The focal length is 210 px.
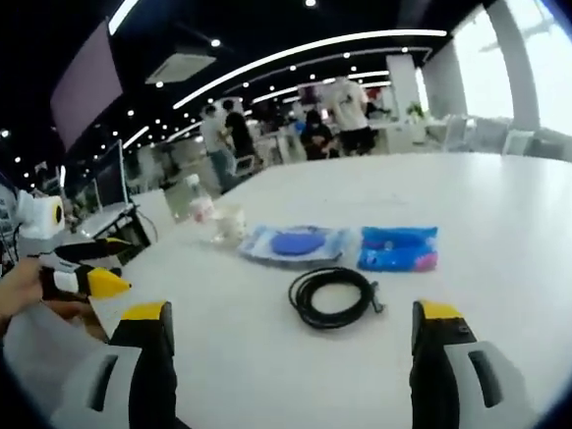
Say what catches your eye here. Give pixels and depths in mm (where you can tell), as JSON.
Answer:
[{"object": "cable", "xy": [332, 294]}, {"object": "packet", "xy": [397, 247], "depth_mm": 299}]

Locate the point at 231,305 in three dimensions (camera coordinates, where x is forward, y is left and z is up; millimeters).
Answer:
(294, 85, -142)

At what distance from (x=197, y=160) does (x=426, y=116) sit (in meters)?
5.28

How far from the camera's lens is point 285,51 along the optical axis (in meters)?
3.17

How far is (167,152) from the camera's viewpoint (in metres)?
4.75

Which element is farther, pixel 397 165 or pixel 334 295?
pixel 397 165

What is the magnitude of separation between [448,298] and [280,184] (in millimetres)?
753

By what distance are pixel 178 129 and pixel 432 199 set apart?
19.237ft

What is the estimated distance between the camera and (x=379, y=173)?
2.344ft

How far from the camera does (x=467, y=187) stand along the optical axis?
0.44 meters

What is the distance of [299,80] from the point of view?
5.11m

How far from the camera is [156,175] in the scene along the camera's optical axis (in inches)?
184.63

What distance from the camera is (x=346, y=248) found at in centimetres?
34.6

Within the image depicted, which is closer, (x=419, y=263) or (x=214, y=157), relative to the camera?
(x=419, y=263)

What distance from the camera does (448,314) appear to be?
6.7 centimetres

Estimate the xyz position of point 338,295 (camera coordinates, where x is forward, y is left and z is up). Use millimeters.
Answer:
(268, -73, -113)

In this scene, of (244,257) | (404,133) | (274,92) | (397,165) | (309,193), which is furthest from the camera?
(274,92)

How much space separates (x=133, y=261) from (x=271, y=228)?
0.46 meters
